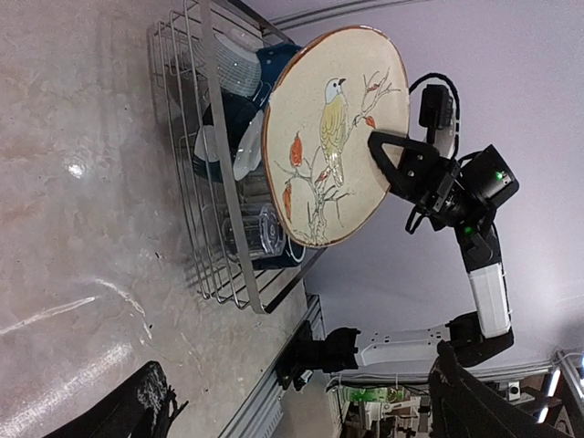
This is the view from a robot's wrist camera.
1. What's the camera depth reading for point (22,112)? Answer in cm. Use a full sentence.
From the viewpoint of this photo, point (22,112) is 19.9 cm away.
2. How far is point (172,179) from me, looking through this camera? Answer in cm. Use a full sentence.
The camera depth at point (172,179) is 39.2 cm.
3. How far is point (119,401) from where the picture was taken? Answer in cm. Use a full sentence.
The camera depth at point (119,401) is 6.7 cm.
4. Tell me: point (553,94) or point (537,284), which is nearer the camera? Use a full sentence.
Comparing how far point (553,94) and point (537,284) are from the camera, the nearer is point (553,94).
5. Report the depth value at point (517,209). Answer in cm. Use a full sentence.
In this image, the depth of point (517,209) is roughly 64.9 cm.
